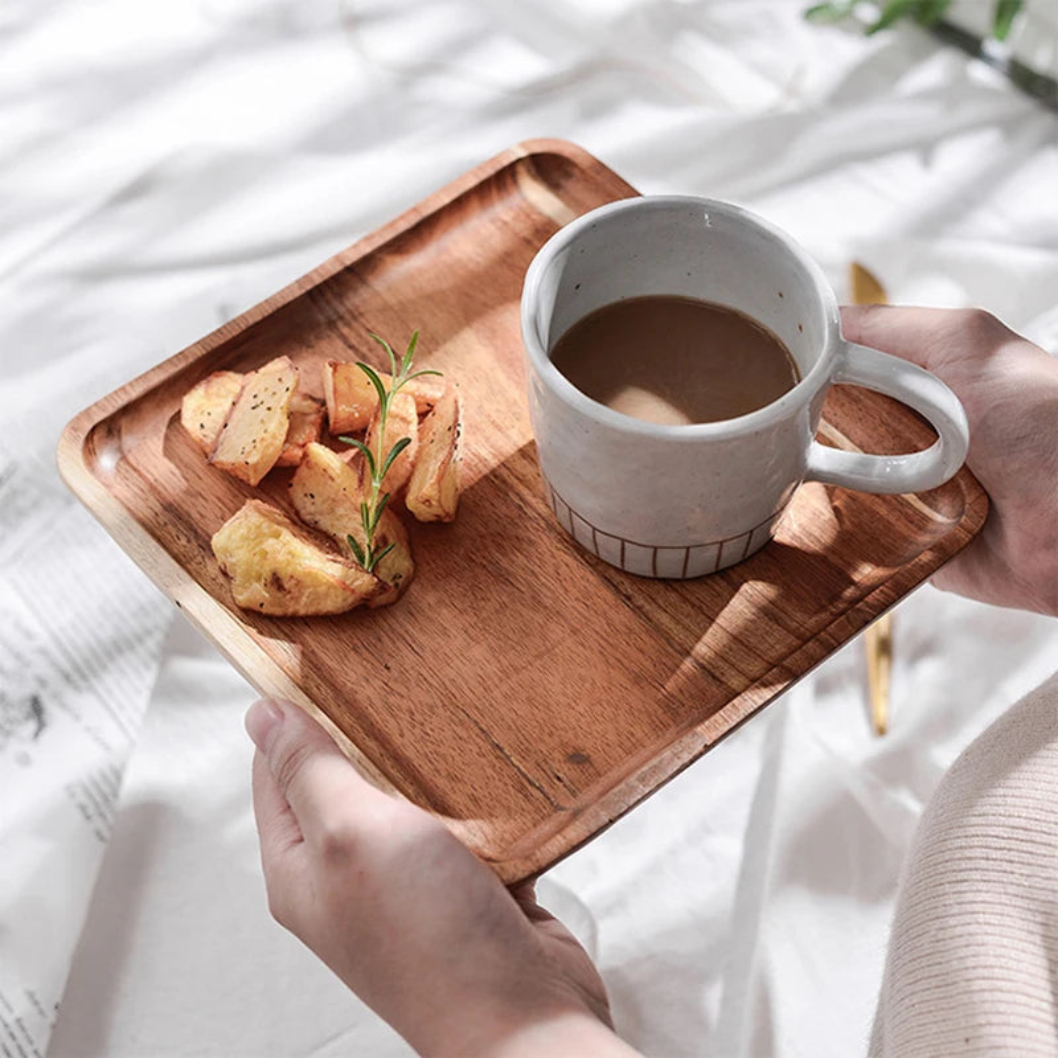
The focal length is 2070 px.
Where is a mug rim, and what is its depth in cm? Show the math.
Location: (696, 427)
Edge pixels: (521, 303), (836, 348)
Span in the image = sqrt((836 - 521)^2 + (348 - 303)^2) = 318 px
Real span ≈ 8.9 cm
Distance = focal length * real span / span in the image = 2070 * 8.9 / 318 = 57.9 cm
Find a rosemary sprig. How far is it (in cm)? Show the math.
Location: (376, 458)
Edge pixels: (365, 569), (415, 331)
Span in the image = sqrt((415 - 365)^2 + (569 - 331)^2) = 243 px
Real span ≈ 7.3 cm
Distance = focal length * real span / span in the image = 2070 * 7.3 / 243 = 62.2 cm
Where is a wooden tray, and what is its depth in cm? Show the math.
Location: (501, 583)
Edge pixels: (131, 385), (806, 669)
Span in the image = sqrt((806 - 131)^2 + (669 - 385)^2) = 732 px
Real span ≈ 22.2 cm
Distance = focal length * real span / span in the image = 2070 * 22.2 / 732 = 62.8 cm
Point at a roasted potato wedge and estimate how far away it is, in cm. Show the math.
Location: (287, 566)
Edge pixels: (214, 533), (369, 601)
Span in the image = sqrt((369 - 214)^2 + (601 - 533)^2) = 169 px
Real span ≈ 5.0 cm
Distance = focal length * real span / span in the image = 2070 * 5.0 / 169 = 61.2 cm
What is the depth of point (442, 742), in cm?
59.9
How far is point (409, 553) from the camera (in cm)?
63.1
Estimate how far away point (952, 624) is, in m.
0.785
